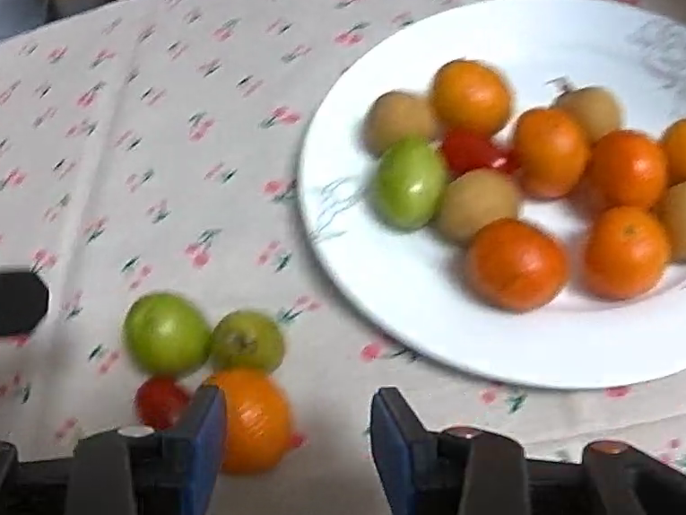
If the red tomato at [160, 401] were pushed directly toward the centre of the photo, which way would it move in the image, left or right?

Right.

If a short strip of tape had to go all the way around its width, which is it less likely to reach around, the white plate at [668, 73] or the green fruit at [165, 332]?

The white plate.

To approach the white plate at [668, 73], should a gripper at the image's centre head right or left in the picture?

Right.

